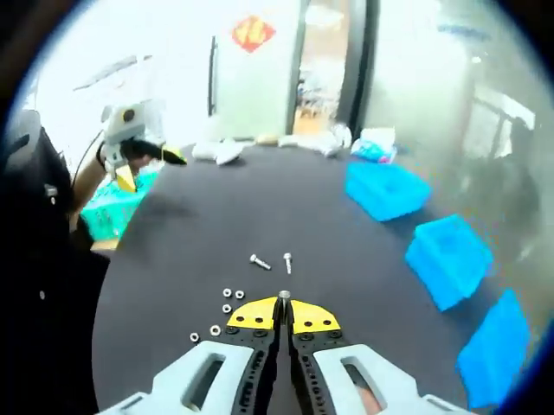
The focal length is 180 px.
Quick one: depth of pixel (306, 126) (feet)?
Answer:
~5.1 ft
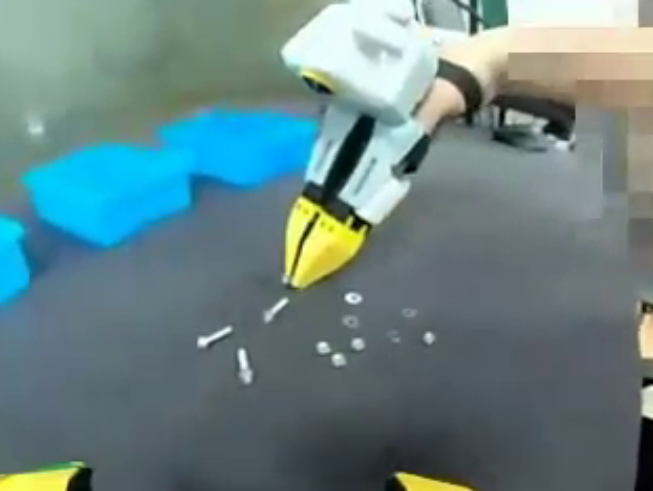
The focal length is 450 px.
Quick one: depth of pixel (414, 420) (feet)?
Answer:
~0.7 ft
